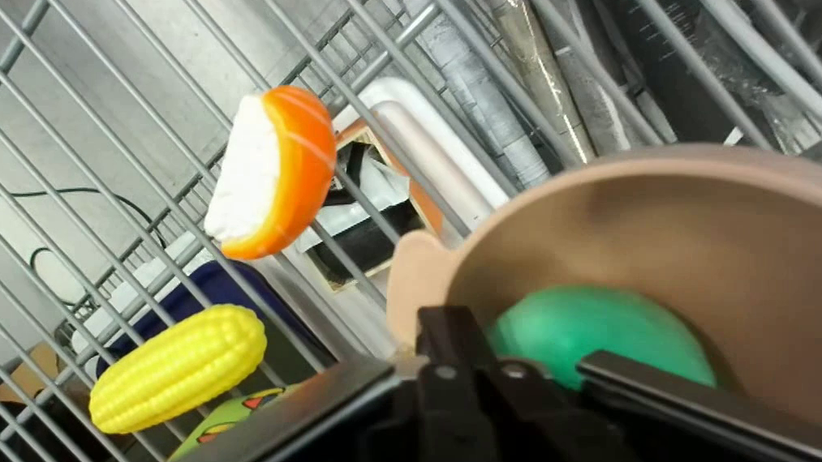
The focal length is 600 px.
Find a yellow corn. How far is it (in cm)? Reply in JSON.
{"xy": [190, 364], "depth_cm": 21.2}
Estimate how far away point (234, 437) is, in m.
0.103
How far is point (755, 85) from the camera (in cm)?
53.7
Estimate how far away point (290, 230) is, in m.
0.187
